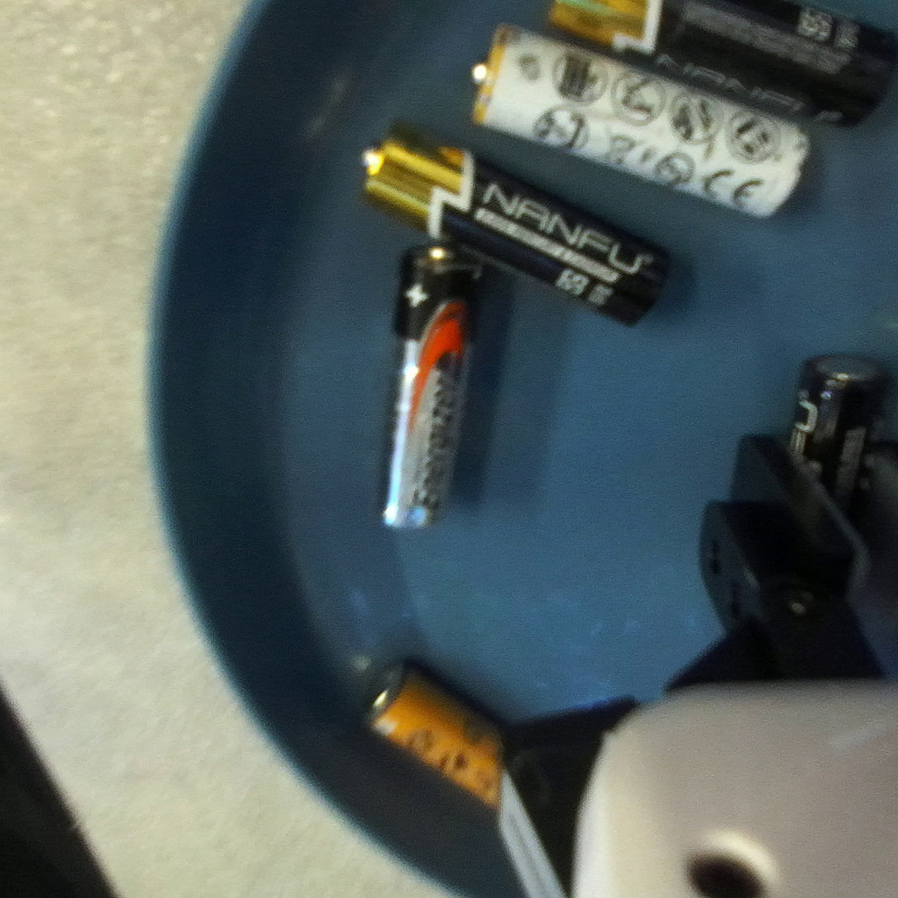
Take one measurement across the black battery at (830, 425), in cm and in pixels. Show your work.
Physical size ~ 1.3 cm
Edge pixels: (794, 415), (871, 436)
Apparent size = sqrt((871 - 794)**2 + (436 - 415)**2) = 80 px
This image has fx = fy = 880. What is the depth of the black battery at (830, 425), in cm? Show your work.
Depth = focal length * physical size / apparent size = 880 * 1.3 / 80 = 14.3 cm
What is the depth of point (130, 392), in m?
0.17
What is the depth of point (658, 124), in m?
0.12
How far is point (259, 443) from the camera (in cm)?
16.2
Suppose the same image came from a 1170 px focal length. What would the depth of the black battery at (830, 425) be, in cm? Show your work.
Depth = focal length * physical size / apparent size = 1170 * 1.3 / 80 = 19.0 cm
